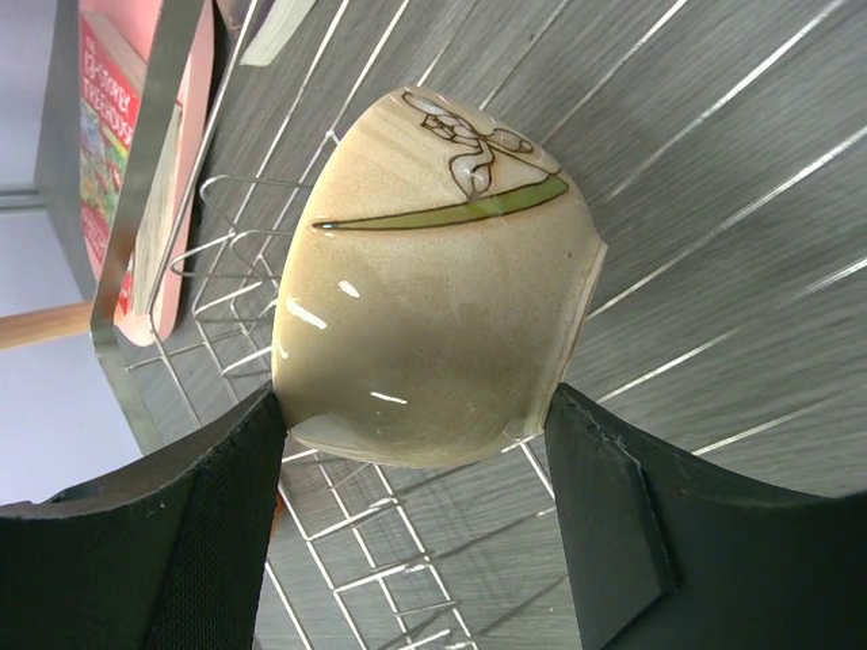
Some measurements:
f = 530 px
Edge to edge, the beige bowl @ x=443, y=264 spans 7.0 centimetres.
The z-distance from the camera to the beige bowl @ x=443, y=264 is 11.8 centimetres.
